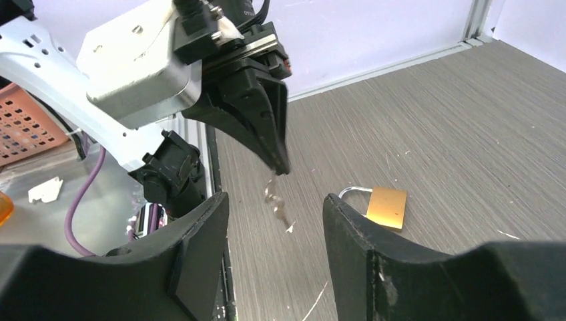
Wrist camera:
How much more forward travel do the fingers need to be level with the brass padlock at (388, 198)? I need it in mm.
153
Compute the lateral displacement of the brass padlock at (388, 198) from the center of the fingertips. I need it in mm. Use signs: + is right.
165
